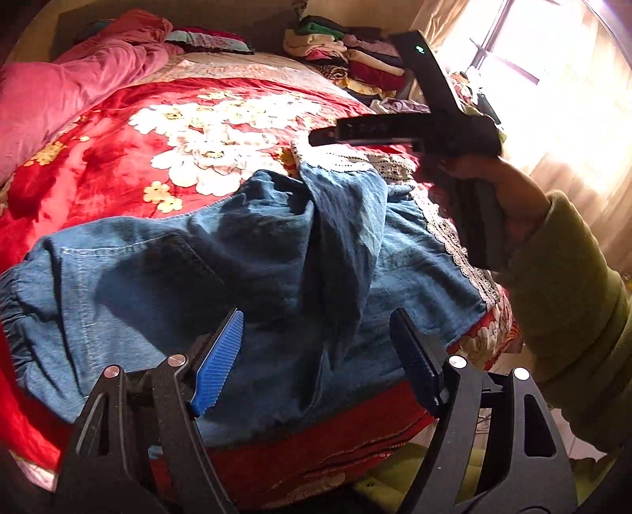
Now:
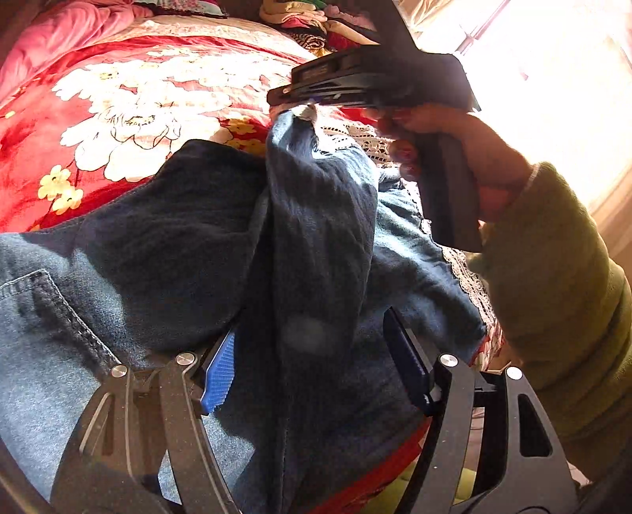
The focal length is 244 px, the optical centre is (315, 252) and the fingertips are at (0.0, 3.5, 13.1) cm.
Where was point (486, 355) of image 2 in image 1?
[492, 333]
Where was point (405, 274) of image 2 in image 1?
[408, 255]
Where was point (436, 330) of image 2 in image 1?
[435, 297]
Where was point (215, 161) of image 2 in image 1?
[276, 184]
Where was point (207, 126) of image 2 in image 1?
[264, 160]
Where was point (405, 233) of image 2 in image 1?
[411, 232]
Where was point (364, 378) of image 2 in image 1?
[377, 318]
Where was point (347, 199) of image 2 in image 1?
[363, 206]
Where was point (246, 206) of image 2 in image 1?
[299, 212]
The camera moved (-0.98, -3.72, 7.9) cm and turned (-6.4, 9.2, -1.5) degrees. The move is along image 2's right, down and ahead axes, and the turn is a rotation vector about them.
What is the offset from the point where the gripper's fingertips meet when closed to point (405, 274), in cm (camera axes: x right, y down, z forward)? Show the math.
Same point in image 1: (408, 255)
Lens distortion: small
Without the rotation = (408, 255) rotated by (6.4, -9.2, 1.5) degrees = (366, 230)
Disparity in y = 230 - 274 = -44 px
Pixels from centre = 230 - 252 = -22 px
Depth = (focal length * move down - pixels from centre * move ahead) / disparity = (244 * (-3.72) - (-22) * 7.9) / (-44) = (-907.68 - (-173.8)) / (-44) = -733.88 / (-44) = 16.7 cm
Right of the camera ~ 6.5 cm
Down from the camera ~ 1.6 cm
From the fingertips = (right, down, depth) - fingertips = (6.5, 1.6, 16.7) - (0.0, 3.5, 13.1) = (6.5, -1.9, 3.6) cm
Is that point where the fingertips would close? no
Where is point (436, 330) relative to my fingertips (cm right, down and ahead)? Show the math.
Same point in image 1: (435, 297)
Lens distortion: too large to triangulate
Depth ~ 16.3 cm
Right of the camera ~ 9.2 cm
Down from the camera ~ 6.0 cm
From the fingertips = (right, down, depth) - fingertips = (9.2, 6.0, 16.3) - (0.0, 3.5, 13.1) = (9.2, 2.5, 3.2) cm
Is that point where the fingertips would close? no
